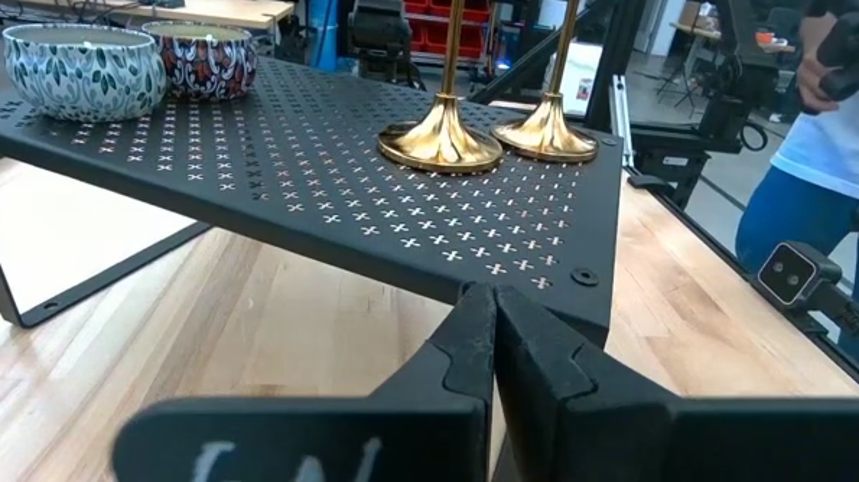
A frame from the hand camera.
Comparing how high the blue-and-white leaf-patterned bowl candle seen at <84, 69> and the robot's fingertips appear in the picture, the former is higher.
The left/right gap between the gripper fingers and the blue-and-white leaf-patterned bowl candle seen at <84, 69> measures 7.0 inches left.
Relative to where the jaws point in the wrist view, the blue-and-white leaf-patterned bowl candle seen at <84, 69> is 2.0 inches up.
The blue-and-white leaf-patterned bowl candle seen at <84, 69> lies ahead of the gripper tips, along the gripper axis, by 4.8 inches.
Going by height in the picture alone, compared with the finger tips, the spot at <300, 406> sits lower.
